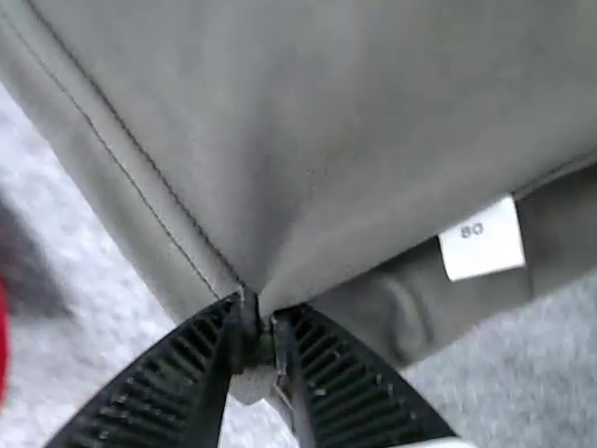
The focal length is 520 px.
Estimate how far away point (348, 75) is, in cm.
14.3
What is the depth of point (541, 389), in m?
0.149
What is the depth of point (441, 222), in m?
0.142
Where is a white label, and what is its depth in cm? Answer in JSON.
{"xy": [481, 237], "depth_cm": 14.2}
